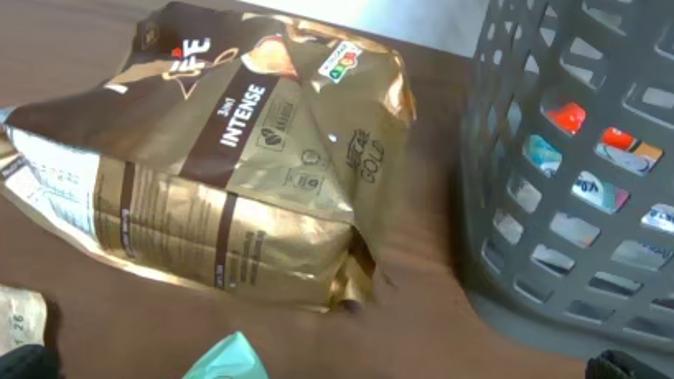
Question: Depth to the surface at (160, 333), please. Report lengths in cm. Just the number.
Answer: 26.7

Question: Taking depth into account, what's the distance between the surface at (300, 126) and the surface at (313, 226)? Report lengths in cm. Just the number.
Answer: 5.7

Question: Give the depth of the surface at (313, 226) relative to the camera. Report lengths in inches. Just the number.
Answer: 9.8

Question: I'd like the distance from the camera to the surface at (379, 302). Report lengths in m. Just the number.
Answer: 0.313

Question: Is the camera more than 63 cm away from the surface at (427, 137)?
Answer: no

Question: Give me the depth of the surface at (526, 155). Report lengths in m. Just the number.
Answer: 0.253

